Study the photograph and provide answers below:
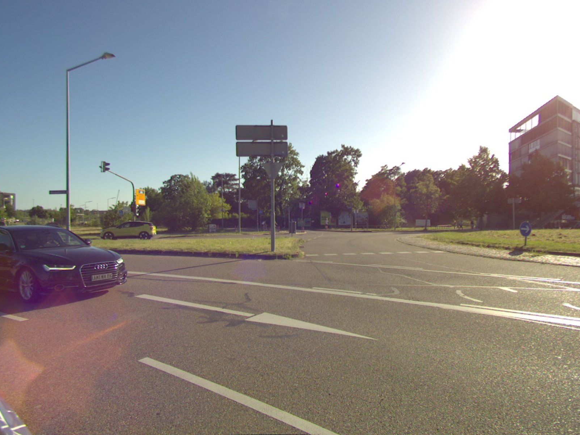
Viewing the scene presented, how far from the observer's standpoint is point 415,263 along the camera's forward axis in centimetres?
1105

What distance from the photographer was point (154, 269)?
11.0m

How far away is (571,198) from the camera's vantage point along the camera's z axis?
188 ft

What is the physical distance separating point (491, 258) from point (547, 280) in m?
4.51

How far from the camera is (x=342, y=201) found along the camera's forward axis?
69980mm

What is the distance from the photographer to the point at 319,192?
69375 millimetres

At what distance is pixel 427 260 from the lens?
11.8m

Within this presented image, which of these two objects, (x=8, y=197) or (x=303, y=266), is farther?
(x=8, y=197)

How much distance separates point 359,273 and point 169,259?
7.47 m

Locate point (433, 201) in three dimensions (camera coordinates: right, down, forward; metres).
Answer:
(22.86, -2.43, 58.74)

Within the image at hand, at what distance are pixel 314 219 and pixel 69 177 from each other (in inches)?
2043

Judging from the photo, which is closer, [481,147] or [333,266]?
[333,266]

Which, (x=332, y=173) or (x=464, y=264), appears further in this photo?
(x=332, y=173)

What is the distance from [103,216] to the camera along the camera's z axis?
39978 millimetres

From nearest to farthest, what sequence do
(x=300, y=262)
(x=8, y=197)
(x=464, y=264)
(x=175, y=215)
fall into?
(x=464, y=264) → (x=300, y=262) → (x=8, y=197) → (x=175, y=215)

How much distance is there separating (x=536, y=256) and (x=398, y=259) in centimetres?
407

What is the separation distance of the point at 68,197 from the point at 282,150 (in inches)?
523

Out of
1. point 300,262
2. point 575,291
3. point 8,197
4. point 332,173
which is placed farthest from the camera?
point 332,173

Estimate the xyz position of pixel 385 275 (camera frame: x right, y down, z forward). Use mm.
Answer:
(2347, 1392, 9019)

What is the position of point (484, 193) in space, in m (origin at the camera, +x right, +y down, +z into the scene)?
(29.80, -3.68, 56.85)

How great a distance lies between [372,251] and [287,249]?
363cm

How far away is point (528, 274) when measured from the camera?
344 inches

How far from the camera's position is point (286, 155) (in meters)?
14.0
